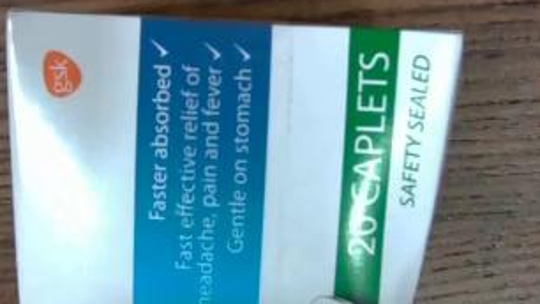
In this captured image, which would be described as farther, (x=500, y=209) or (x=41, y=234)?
(x=500, y=209)

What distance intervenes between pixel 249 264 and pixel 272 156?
0.013 m

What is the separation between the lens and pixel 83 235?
0.066 metres

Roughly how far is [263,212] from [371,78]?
0.064 feet

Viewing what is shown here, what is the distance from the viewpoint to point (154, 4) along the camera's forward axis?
87 millimetres

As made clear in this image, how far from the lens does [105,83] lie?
0.063 m

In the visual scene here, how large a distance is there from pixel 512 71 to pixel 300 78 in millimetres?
46

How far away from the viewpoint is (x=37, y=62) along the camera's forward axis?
62 mm

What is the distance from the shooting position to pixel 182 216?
66 millimetres

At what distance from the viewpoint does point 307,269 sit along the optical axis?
6.8cm

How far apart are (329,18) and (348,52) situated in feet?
0.085

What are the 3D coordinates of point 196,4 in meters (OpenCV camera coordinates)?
(-0.011, -0.023, 0.088)

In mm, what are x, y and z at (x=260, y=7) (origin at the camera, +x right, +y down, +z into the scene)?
(-2, -22, 89)

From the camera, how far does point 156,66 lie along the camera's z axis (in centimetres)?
6.3

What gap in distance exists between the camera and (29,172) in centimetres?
6.4

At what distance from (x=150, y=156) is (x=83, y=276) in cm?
1.7

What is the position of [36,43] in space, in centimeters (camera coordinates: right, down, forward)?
(-2.6, -1.2, 6.2)

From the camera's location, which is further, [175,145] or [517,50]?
[517,50]

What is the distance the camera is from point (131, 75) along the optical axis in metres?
0.063

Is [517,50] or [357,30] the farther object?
[517,50]
